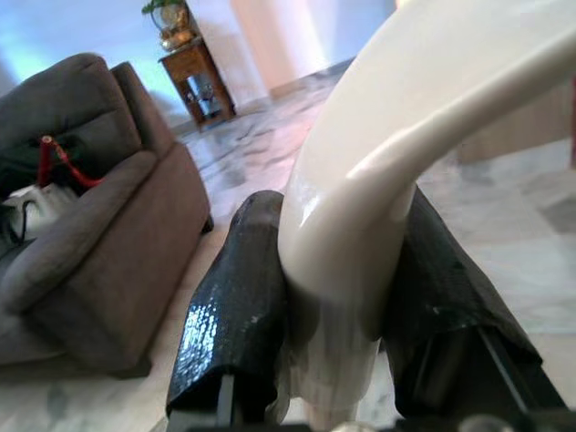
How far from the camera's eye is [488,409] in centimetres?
8.4

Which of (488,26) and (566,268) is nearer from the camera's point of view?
(488,26)

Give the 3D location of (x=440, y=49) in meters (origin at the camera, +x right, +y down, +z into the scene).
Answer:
(0.032, -0.035, 0.076)

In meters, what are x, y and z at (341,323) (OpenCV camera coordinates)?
(0.010, 0.020, 0.071)

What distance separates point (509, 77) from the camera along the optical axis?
0.213ft

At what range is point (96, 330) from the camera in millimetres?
1000

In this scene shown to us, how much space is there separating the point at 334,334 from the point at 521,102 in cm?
5.8

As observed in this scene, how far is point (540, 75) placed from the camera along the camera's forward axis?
0.211ft

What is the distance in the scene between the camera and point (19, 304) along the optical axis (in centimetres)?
93.2

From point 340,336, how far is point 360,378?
2.6cm

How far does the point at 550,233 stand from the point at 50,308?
1375mm

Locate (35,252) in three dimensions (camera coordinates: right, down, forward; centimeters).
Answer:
(-65.5, 9.6, 95.2)

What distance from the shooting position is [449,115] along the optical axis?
7.3 cm

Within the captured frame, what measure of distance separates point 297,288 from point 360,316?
0.01m

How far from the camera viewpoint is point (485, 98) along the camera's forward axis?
68 mm

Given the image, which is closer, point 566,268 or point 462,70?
point 462,70

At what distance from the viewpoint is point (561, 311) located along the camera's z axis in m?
0.91

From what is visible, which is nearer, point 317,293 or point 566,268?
point 317,293

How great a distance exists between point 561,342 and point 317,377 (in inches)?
40.96

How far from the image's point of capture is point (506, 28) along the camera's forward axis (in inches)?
2.54
